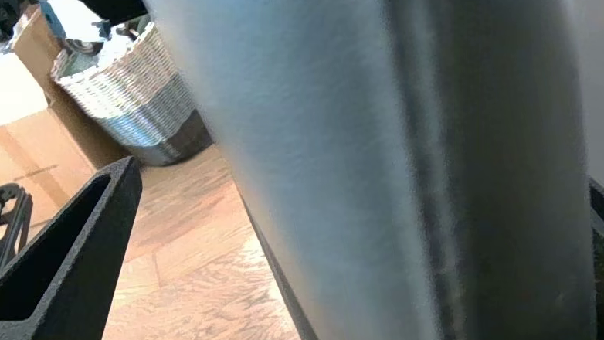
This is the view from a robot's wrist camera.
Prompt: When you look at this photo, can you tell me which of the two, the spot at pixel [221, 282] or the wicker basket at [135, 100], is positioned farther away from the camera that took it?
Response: wicker basket at [135, 100]

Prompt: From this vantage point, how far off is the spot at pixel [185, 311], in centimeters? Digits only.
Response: 101.0

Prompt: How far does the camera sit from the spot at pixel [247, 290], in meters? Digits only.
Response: 1.000

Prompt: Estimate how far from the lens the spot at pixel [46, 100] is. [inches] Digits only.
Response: 45.8

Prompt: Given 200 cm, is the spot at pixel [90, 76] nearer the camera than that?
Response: Yes

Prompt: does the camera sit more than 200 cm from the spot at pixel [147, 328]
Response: No

